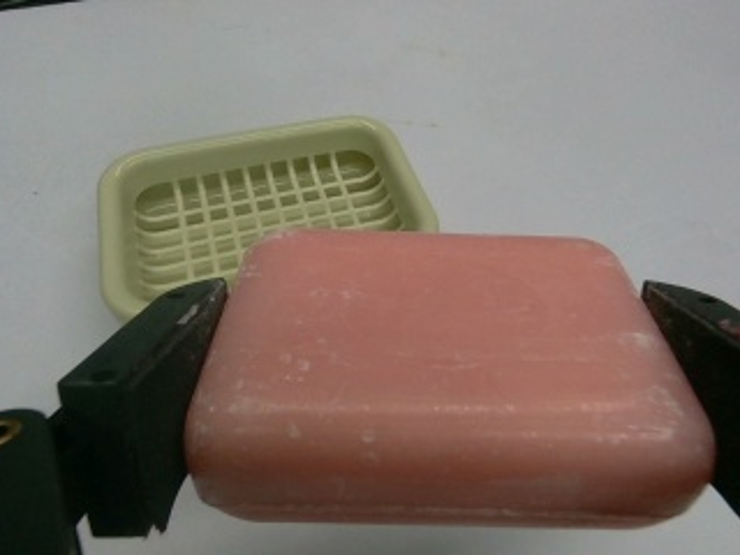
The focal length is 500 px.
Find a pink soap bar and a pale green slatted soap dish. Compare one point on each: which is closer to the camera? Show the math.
Pink soap bar: pixel (445, 385), depth ≈ 7.1 cm
Pale green slatted soap dish: pixel (195, 195), depth ≈ 21.8 cm
Compare the depths: 7.1 < 21.8
Closer to the camera: pink soap bar
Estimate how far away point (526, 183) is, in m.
0.253
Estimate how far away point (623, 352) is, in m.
0.077
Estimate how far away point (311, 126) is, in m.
0.218
